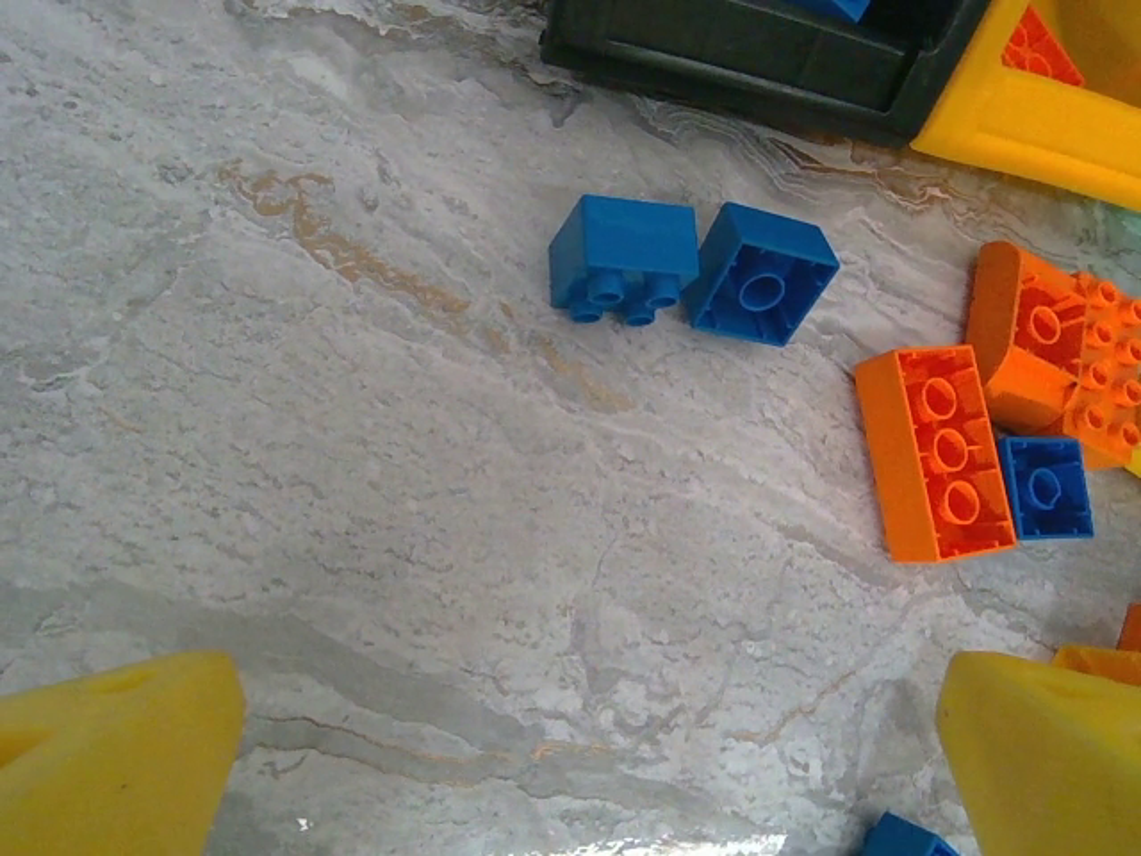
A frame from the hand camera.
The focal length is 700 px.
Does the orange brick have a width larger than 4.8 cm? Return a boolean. false
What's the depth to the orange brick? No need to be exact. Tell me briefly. It's roughly 21 cm from the lens.
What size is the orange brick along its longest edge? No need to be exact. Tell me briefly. Around 6 cm, longest side.
